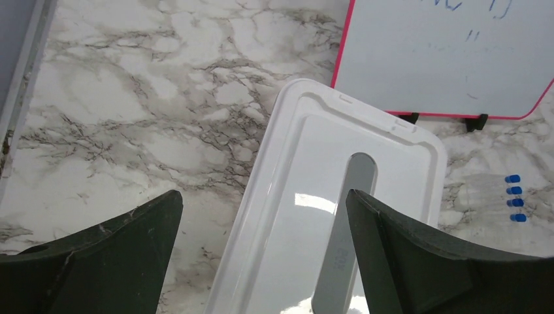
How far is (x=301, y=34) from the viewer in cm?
49.6

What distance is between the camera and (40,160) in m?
0.361

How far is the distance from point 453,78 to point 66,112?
1.922 feet

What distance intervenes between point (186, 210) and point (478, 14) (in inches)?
19.93

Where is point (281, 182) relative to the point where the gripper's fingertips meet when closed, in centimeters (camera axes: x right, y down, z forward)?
(0.9, 0.3, 12.2)

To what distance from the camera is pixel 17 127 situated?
0.364 meters

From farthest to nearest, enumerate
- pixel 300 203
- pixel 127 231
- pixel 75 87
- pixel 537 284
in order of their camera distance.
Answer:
pixel 75 87 → pixel 300 203 → pixel 127 231 → pixel 537 284

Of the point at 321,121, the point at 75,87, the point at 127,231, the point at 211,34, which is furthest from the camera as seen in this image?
the point at 211,34

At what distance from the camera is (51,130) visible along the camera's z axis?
1.216 feet

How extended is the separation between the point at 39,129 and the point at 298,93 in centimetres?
34.5

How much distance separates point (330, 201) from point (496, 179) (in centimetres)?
45.1

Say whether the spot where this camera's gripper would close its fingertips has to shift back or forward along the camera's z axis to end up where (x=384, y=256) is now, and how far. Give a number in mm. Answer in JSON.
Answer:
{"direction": "back", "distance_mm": 50}

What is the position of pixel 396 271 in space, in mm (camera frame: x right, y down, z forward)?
(37, 36, 90)

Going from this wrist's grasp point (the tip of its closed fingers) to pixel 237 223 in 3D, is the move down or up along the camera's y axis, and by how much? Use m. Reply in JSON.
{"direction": "down", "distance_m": 0.038}

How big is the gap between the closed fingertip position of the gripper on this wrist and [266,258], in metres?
0.127

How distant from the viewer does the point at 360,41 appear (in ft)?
1.322

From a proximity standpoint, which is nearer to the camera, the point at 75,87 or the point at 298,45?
the point at 75,87

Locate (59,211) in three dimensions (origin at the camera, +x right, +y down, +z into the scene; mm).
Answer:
(-279, 65, 354)

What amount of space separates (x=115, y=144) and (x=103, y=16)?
7.85 inches

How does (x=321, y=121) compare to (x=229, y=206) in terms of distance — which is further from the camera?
(x=229, y=206)

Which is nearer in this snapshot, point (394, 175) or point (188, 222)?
point (394, 175)

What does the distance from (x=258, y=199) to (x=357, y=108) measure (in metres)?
0.149

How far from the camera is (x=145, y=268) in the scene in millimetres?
106

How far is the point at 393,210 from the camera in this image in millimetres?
111

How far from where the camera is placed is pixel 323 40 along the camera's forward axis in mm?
505

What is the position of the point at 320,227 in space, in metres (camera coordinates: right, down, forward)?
(0.039, 0.065, 0.272)

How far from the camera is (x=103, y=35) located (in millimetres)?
412
